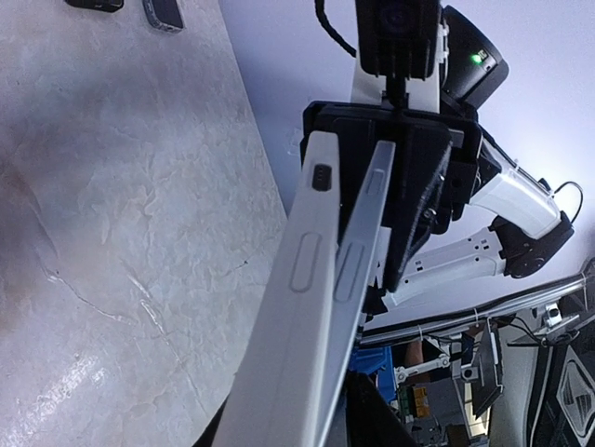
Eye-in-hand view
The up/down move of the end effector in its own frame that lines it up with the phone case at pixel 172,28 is 15.4 cm up.
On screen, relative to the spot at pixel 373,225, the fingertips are lower.
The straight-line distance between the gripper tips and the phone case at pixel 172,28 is 39.6 cm.
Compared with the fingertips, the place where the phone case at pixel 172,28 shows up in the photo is higher.
